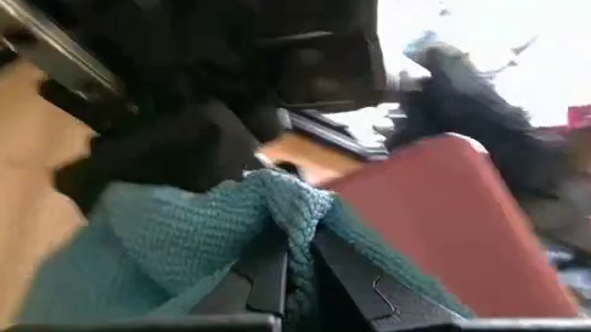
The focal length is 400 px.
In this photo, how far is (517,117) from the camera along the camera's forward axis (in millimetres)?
1125

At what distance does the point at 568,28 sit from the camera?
245.2 centimetres

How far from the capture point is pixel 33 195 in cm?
30.5

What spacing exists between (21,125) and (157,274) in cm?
34.1

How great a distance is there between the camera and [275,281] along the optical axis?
70mm

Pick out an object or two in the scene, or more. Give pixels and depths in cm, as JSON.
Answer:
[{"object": "cloth", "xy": [288, 217], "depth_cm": 8.8}]

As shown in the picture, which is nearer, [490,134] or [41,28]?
[41,28]

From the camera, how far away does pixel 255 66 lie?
13.5 centimetres

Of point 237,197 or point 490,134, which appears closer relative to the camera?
point 237,197

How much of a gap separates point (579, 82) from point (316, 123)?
96.25 inches

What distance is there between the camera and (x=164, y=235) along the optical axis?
9.2 centimetres

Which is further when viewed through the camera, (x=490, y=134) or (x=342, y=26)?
(x=490, y=134)

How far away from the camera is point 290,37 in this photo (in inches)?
5.15

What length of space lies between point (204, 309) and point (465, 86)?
50.08 inches

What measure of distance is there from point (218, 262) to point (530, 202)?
133.3 centimetres

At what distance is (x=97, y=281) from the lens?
0.096m

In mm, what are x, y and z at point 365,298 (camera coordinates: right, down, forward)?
(11, 22, 65)

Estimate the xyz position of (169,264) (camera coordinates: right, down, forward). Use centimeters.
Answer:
(-3.0, 2.3, 9.0)
